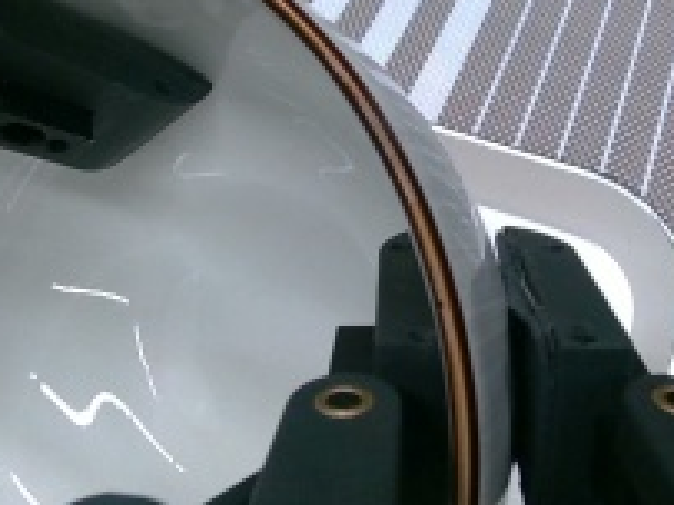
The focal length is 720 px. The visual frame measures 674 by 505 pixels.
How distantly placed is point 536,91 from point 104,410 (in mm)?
154

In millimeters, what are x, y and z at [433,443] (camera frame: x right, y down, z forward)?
(9, 18, 69)

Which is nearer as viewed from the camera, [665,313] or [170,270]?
[170,270]

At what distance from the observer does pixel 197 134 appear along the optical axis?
11.4 centimetres

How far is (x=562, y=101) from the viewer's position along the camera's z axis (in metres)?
0.215

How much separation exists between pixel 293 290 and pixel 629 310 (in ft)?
0.311

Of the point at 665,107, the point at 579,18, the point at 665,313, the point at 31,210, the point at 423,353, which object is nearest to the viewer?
the point at 423,353

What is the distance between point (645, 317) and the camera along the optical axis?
0.552 ft

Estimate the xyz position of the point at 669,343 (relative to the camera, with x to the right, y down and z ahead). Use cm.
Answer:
(7.5, 2.1, 15.6)

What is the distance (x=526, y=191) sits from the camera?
185 mm

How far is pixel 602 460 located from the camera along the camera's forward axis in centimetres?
7.0

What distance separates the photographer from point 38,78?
0.093 metres

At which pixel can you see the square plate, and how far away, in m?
(609, 230), 0.179 m

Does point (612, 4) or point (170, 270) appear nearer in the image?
point (170, 270)

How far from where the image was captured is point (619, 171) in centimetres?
20.0

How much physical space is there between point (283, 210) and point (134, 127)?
26 mm

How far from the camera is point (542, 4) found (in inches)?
9.35

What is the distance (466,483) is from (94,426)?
0.091 metres
